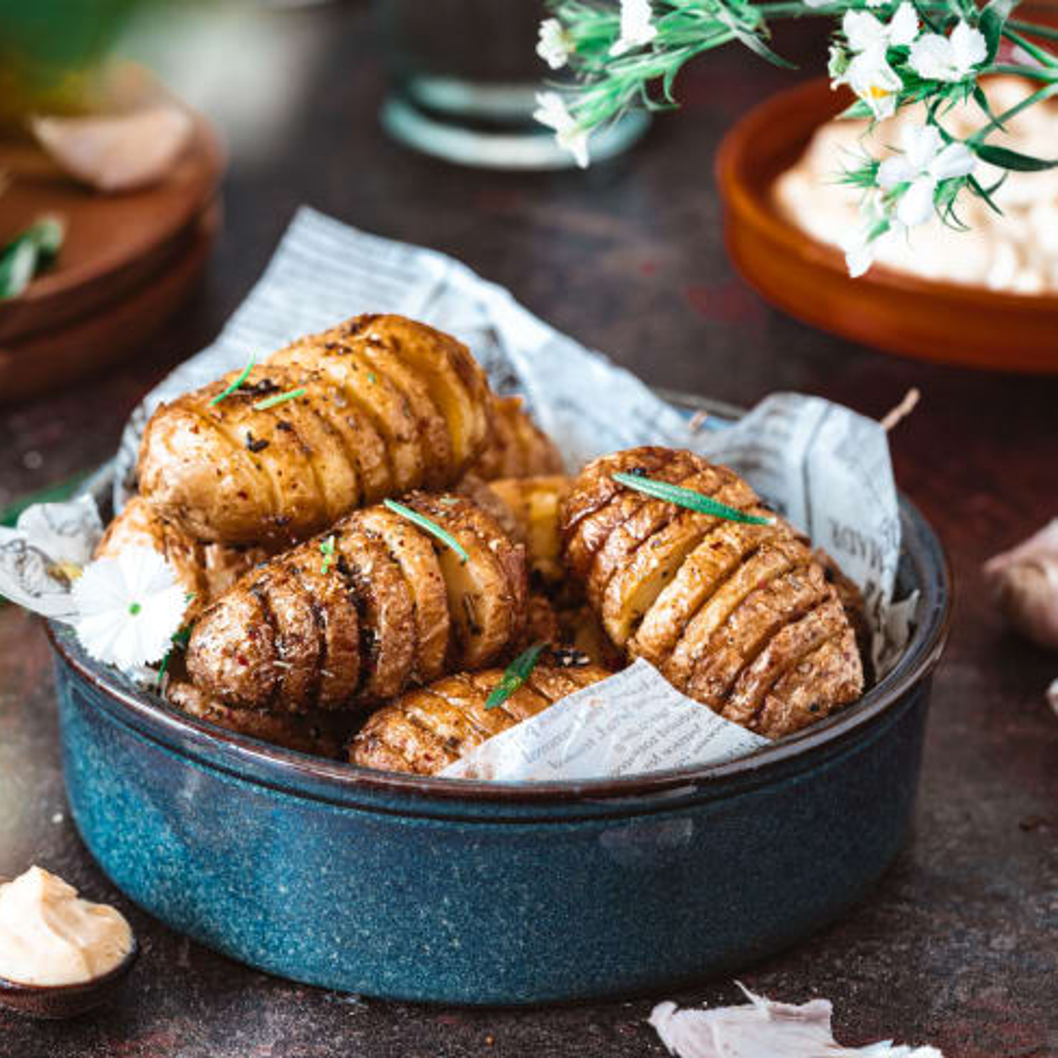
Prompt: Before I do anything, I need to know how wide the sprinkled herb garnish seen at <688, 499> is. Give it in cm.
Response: 0.4 centimeters

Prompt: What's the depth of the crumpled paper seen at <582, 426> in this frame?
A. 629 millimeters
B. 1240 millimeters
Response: A

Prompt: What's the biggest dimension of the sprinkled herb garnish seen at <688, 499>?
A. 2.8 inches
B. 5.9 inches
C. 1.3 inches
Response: C

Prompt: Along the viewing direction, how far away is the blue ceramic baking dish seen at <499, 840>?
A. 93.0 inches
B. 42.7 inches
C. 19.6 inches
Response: C

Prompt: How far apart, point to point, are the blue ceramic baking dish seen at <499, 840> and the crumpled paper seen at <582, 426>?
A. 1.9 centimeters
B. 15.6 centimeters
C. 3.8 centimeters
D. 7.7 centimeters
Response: B

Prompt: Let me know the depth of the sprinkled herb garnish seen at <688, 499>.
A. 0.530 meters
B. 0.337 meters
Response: A

